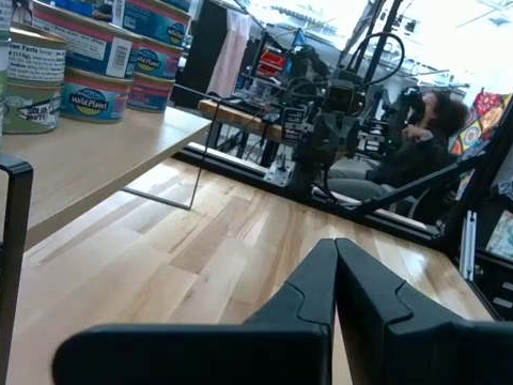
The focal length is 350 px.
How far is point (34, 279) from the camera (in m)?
0.316
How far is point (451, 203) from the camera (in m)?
0.808
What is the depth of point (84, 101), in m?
0.307
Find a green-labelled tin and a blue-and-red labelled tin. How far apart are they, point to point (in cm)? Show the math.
Green-labelled tin: pixel (33, 101), depth ≈ 23.8 cm
Blue-and-red labelled tin: pixel (159, 55), depth ≈ 40.6 cm
Difference across the image ≈ 10.2 cm
Depth difference = 40.6 - 23.8 = 16.8 cm
Straight-line distance = √(difference across the image² + depth difference²) = √(10.2² + 16.8²) = 19.7 cm
